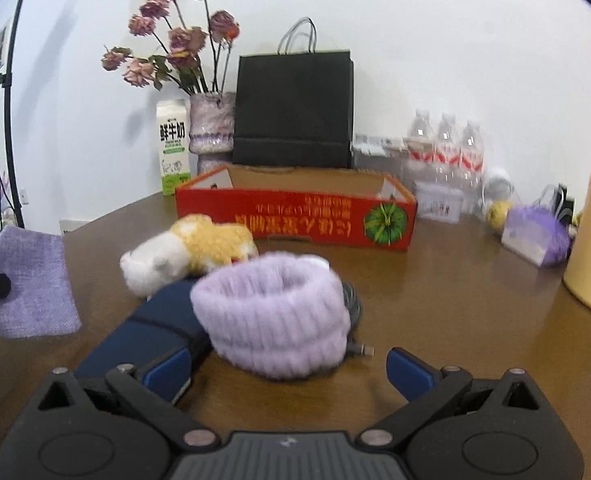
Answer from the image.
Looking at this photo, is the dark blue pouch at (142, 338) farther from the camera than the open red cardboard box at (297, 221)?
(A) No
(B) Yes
A
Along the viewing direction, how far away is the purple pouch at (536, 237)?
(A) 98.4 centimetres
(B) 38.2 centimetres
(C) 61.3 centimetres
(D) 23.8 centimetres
B
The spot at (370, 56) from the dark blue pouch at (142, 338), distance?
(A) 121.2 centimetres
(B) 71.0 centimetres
B
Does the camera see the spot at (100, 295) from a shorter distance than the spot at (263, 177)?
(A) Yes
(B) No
A
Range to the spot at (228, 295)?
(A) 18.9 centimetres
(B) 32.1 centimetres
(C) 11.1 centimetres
A
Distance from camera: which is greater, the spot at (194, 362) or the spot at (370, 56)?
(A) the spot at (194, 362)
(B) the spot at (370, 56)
B
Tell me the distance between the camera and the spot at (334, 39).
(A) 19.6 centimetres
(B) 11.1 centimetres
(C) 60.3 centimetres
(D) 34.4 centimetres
C
